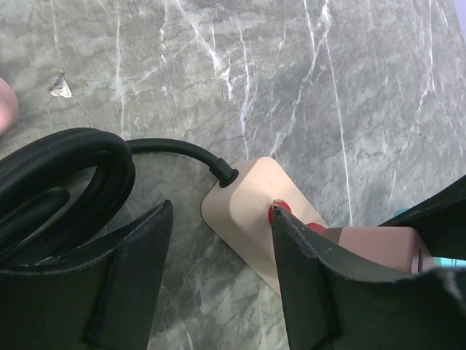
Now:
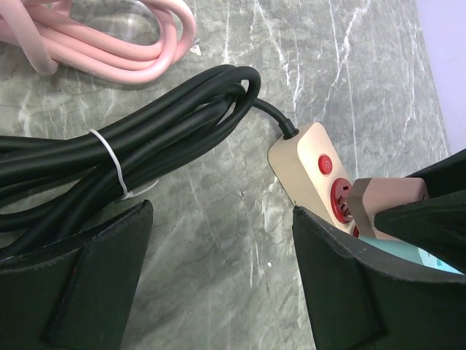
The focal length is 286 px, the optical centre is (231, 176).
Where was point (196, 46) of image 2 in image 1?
[63, 84]
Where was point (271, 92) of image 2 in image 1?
[201, 118]
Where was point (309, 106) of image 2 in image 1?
[267, 120]
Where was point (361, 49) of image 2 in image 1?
[349, 18]
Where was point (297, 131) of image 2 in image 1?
[236, 174]
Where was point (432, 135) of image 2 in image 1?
[460, 105]
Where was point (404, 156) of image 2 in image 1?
[419, 144]
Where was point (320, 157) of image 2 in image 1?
[270, 207]
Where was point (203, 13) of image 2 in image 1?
[71, 31]
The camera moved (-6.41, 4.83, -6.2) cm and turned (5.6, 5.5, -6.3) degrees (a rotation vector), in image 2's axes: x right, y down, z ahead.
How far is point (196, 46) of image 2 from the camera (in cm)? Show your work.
Same point in image 1: (63, 84)
Lens distortion: small
Corrected for the turn = (63, 84) rotated by (-5.6, -5.5, 6.3) degrees = (40, 90)
Shift in x = 40 - 196 = -156 px
Pixels from centre = 40 - 231 = -191 px
Depth = (focal length · move right - pixels from centre · move ahead) / shift = (286 · (-6.41) - (-191) · (-6.2)) / (-156) = (-1833.26 - 1184.2) / (-156) = -3017.46 / (-156) = 19.3 cm
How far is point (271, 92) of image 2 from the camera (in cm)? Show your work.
Same point in image 1: (201, 118)
Lens distortion: small
Corrected for the turn = (201, 118) rotated by (-5.6, -5.5, 6.3) degrees = (179, 142)
Shift in x = 179 - 271 = -92 px
Pixels from centre = 179 - 231 = -52 px
Depth = (focal length · move right - pixels from centre · move ahead) / shift = (286 · (-6.41) - (-52) · (-6.2)) / (-92) = (-1833.26 - 322.4) / (-92) = -2155.66 / (-92) = 23.4 cm
